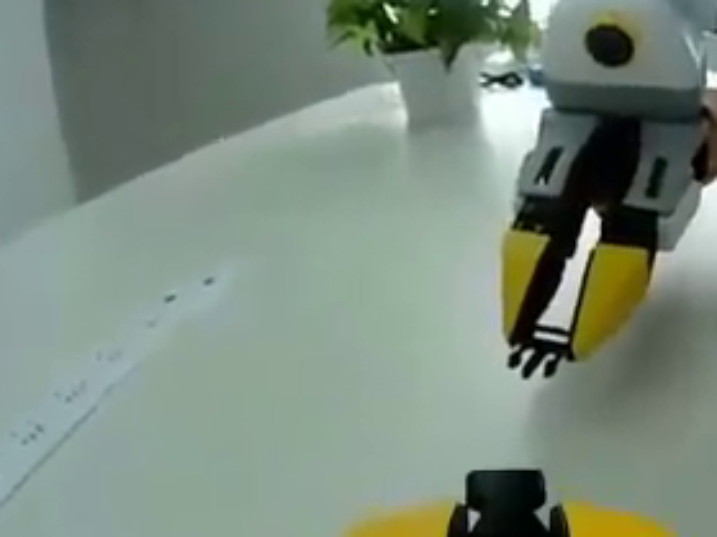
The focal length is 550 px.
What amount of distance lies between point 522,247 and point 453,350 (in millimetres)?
75

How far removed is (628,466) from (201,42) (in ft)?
9.357

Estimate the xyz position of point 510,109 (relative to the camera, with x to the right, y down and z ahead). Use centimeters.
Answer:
(25.6, -27.8, 89.2)

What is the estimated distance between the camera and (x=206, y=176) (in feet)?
2.784

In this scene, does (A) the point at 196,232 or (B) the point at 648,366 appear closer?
(B) the point at 648,366

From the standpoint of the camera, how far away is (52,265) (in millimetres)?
582

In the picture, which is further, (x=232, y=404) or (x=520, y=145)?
(x=520, y=145)

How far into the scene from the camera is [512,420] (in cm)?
21.4

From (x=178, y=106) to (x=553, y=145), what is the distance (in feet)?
9.478

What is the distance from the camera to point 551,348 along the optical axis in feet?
0.643

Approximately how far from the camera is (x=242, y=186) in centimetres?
71.6

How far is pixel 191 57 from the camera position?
2.635 m

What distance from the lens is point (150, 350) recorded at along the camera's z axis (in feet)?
1.119

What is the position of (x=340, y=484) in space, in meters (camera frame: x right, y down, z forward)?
(-0.010, 0.084, 0.204)

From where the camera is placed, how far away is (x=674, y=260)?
0.979 feet

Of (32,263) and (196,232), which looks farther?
(32,263)

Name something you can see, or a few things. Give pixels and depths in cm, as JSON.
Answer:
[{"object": "white table", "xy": [291, 378], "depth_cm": 28.0}, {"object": "potted plant", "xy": [433, 6], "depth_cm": 75.5}]

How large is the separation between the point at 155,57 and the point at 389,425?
3.007m
